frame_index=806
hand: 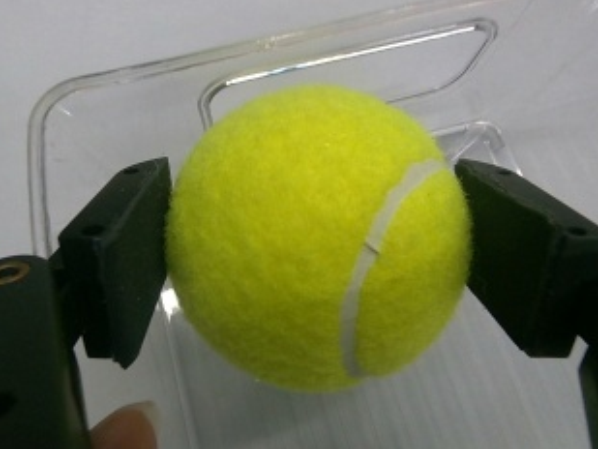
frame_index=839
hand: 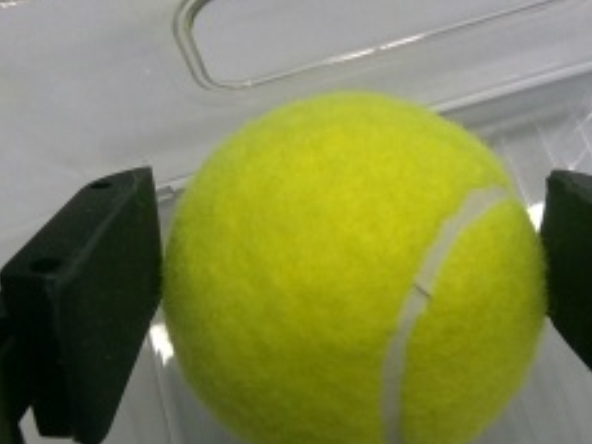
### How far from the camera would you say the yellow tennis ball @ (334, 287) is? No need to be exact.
About 8 centimeters

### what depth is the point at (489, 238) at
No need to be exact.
About 8 centimeters

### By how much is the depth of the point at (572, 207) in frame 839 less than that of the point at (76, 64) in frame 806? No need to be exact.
9 centimeters

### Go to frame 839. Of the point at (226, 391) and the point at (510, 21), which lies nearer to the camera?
The point at (226, 391)

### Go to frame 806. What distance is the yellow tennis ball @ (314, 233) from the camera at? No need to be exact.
About 8 centimeters

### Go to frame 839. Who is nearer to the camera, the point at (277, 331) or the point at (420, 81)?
The point at (277, 331)

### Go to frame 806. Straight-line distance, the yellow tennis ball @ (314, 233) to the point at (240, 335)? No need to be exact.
About 3 centimeters

